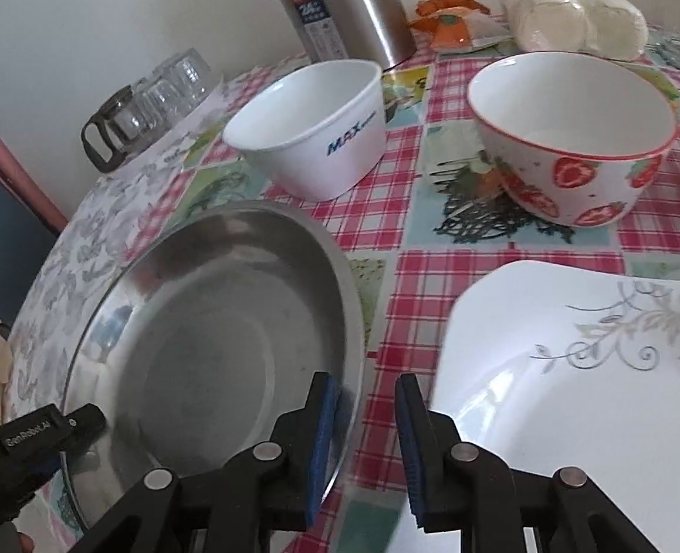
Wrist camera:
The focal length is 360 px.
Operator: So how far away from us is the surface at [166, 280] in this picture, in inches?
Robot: 9.0 in
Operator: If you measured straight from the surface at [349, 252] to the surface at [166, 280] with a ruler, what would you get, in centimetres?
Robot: 12.7 cm
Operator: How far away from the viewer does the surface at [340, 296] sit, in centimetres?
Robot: 14.3 cm
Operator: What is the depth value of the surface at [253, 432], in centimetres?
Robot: 15.0 cm
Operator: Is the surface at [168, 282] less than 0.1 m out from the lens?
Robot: No
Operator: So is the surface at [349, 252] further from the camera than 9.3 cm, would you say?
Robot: Yes
